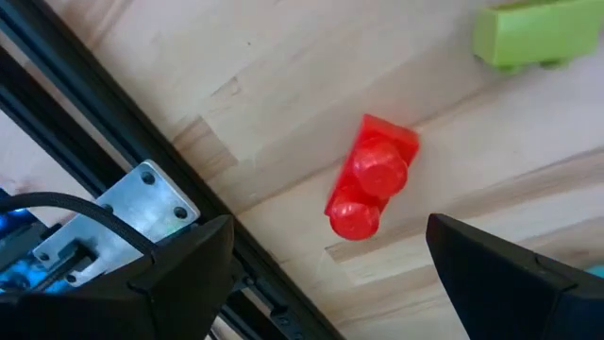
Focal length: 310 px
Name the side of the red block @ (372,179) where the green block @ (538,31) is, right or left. right
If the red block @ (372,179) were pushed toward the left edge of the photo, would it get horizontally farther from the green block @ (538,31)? yes
